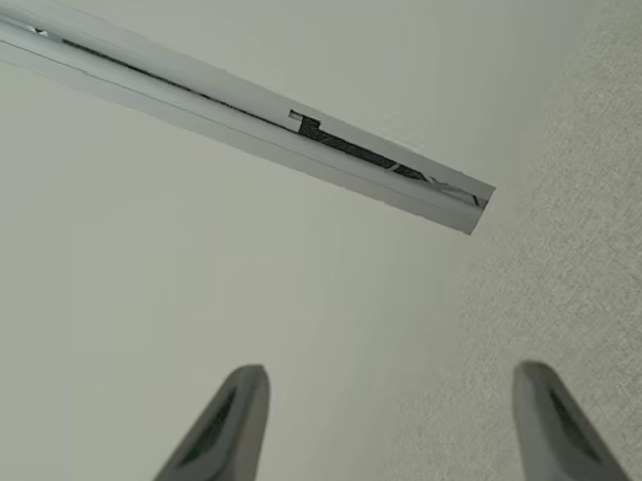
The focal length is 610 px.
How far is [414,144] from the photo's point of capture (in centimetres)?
70.5

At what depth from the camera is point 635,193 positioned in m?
0.242

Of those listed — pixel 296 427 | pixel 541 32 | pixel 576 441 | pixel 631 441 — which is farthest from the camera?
pixel 296 427

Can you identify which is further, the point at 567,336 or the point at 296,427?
the point at 296,427

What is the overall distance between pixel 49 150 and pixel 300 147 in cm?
26.9

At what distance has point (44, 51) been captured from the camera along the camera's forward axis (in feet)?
2.203

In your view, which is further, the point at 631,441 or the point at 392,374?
the point at 392,374

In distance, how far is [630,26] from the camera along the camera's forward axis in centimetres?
31.3

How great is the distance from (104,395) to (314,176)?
0.414 m

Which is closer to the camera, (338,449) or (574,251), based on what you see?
(574,251)

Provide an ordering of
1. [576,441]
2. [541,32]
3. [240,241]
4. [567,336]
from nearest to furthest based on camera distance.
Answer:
[576,441], [567,336], [541,32], [240,241]

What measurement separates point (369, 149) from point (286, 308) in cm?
22.1

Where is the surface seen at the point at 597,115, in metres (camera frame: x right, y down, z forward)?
(0.139, -0.063, 0.306)

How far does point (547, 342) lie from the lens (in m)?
0.259

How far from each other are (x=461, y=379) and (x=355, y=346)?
0.465m

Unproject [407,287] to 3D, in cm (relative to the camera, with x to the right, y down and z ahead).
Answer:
(10.8, 5.9, 76.0)

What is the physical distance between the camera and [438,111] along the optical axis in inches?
27.14

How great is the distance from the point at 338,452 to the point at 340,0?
23.07 inches

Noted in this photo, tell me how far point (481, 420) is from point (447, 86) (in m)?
0.468

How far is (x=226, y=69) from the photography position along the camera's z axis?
0.678 metres

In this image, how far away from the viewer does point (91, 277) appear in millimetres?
762

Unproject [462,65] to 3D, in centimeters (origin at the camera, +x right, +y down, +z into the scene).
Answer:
(15.2, -18.5, 66.9)

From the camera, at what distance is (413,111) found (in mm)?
690
